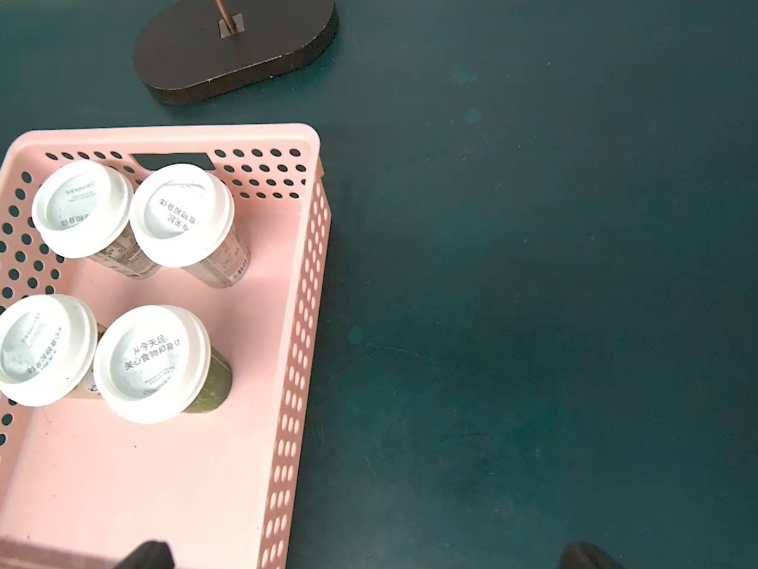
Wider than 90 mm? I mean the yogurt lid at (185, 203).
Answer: No.
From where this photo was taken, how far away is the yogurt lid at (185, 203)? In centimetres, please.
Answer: Around 29.3 cm.
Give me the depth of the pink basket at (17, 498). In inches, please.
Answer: Around 12.7 in.
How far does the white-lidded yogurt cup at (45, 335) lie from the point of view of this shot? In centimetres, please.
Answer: Around 27.9 cm.
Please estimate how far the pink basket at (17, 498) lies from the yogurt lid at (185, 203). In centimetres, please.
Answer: Around 25.8 cm.
